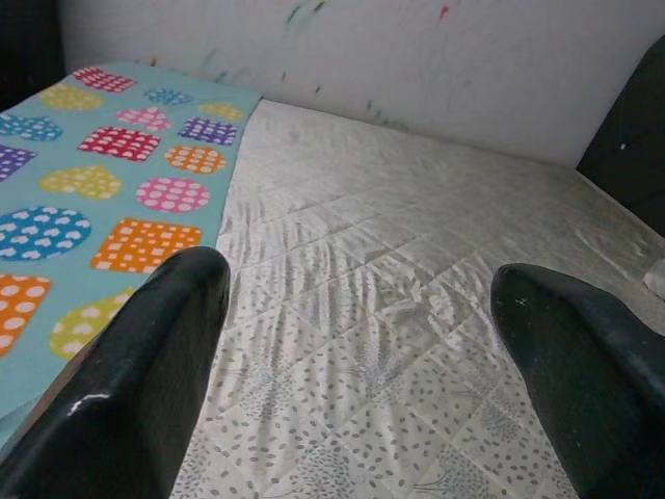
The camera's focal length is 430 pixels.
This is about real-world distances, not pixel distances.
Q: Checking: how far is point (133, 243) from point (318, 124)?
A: Approximately 80.7 cm.
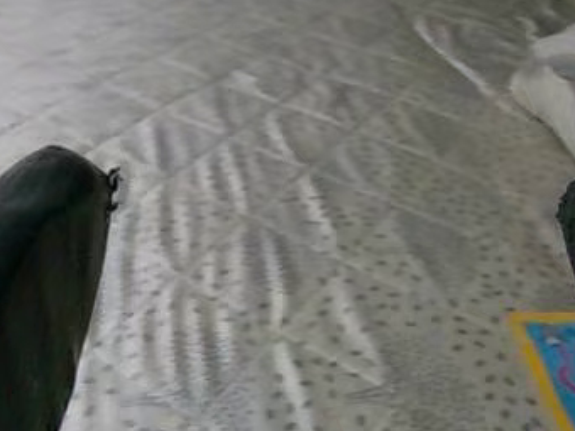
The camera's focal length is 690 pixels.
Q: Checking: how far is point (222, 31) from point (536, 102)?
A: Approximately 41.7 cm.
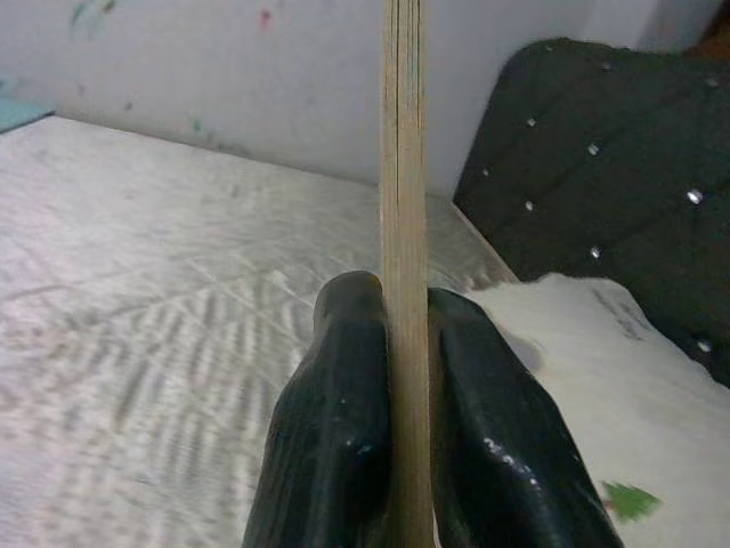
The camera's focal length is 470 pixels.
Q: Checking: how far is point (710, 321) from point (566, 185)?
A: Approximately 43.3 cm.
